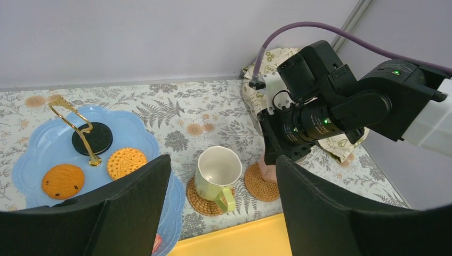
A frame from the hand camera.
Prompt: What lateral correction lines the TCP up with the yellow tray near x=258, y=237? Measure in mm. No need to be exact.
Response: 67 millimeters to the right

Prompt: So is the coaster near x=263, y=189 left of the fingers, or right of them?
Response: Right

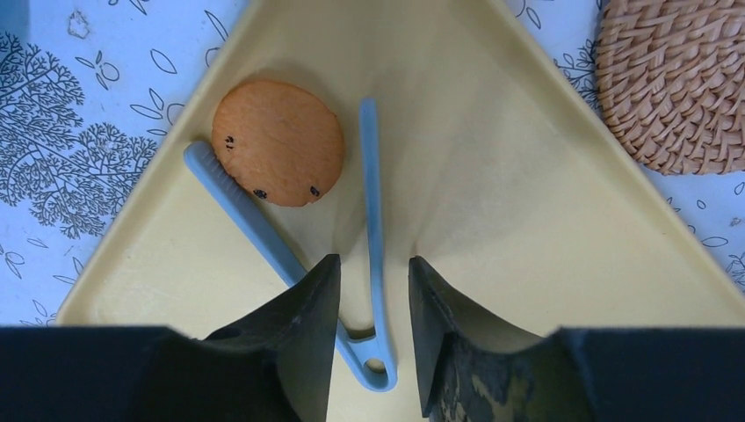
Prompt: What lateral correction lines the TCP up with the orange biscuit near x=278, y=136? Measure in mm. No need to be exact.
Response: 30 millimeters to the left

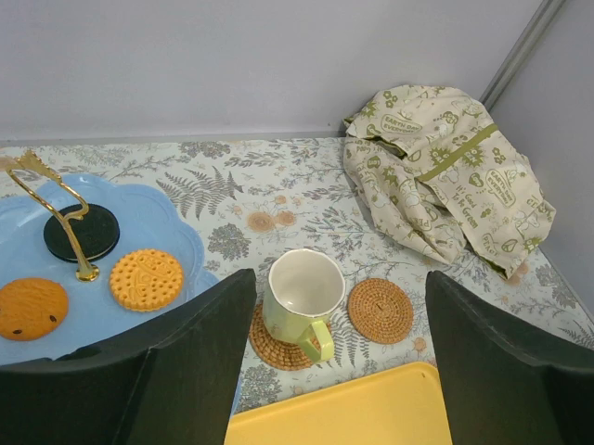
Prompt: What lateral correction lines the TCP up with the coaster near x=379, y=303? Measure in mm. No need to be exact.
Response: 48 millimeters to the right

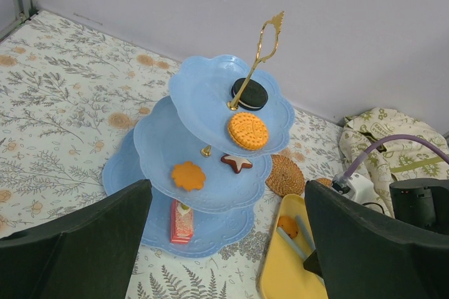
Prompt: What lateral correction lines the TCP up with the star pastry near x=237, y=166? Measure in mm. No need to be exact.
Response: 10 millimeters to the right

